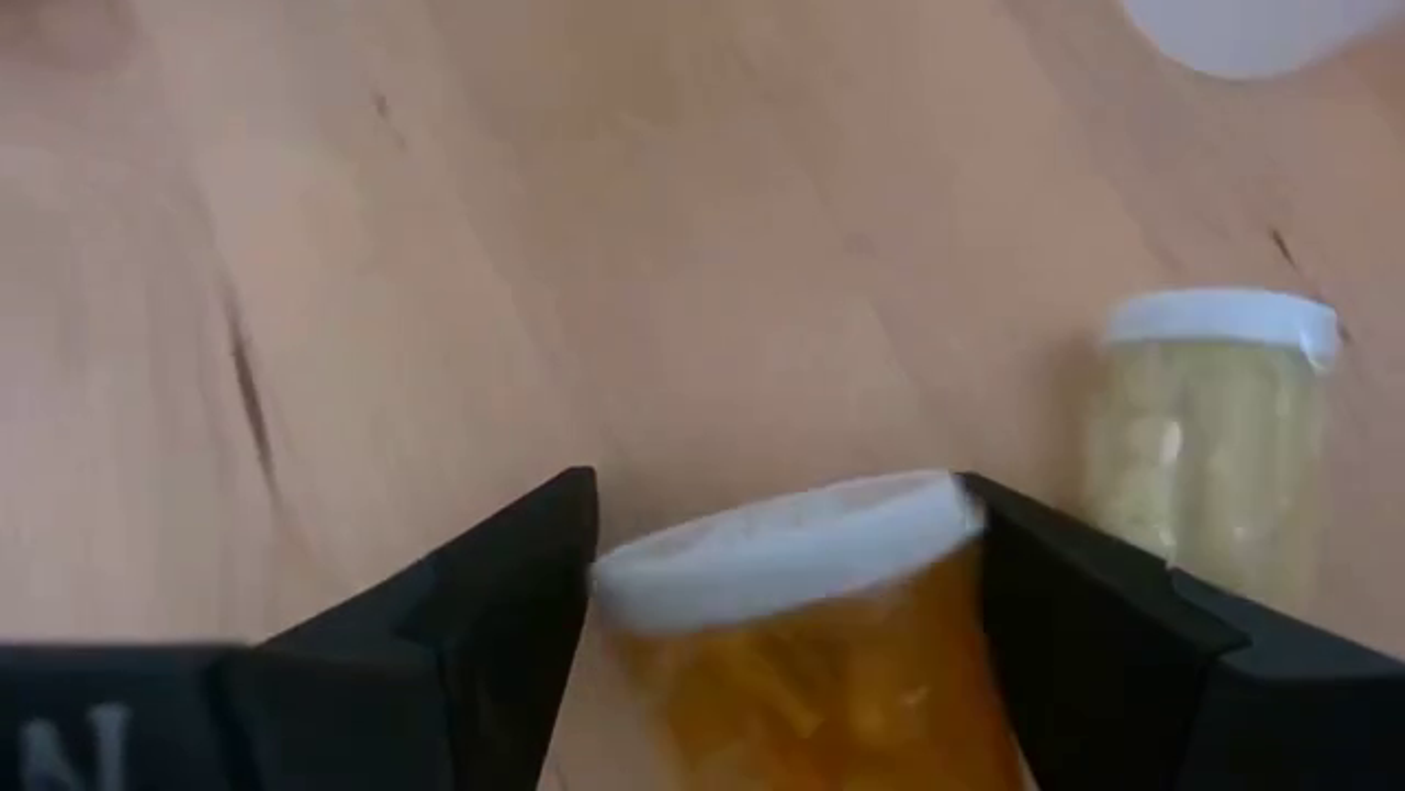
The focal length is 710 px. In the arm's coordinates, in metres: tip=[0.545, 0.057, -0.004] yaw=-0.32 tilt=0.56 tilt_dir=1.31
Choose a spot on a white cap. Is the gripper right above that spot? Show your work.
White cap: pixel (791, 554)
Spot straight below the gripper: (767, 515)
Offset right in the image ≈ 0.002 m
Offset up in the image ≈ -0.006 m
Image right, in the arm's axes = (cos(yaw), sin(yaw)) = (cos(-0.32), sin(-0.32)) = (0.949, -0.315)
Image up, in the arm's axes = (-sin(yaw), cos(yaw)) = (0.315, 0.949)
Move = offset right × image right + offset up × image up = 0.002 × (0.949, -0.315) + (-0.006) × (0.315, 0.949) = (0.000, -0.006) m
Goal = tip + move = (0.545, 0.057) + (0.000, -0.006) = (0.545, 0.051) m
Distance to move = √(0.000² + (-0.006)²) = 0.006 m
Lined up (within 0.02 m)? 0.006 < 0.02, so yes
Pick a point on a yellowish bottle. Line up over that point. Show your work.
Yellowish bottle: pixel (1215, 440)
Spot straight below the gripper: (767, 515)
Offset right in the image ≈ 0.056 m
Offset up in the image ≈ 0.009 m
Image right, in the arm's axes = (cos(yaw), sin(yaw)) = (cos(-0.32), sin(-0.32)) = (0.949, -0.315)
Image up, in the arm's axes = (-sin(yaw), cos(yaw)) = (0.315, 0.949)
Move = offset right × image right + offset up × image up = 0.056 × (0.949, -0.315) + 0.009 × (0.315, 0.949) = (0.056, -0.009) m
Goal = tip + move = (0.545, 0.057) + (0.056, -0.009) = (0.601, 0.048) m
Distance to move = √(0.056² + (-0.009)²) = 0.057 m
Lined up before moving (within 0.02 m)? 0.057 ≥ 0.02, so no
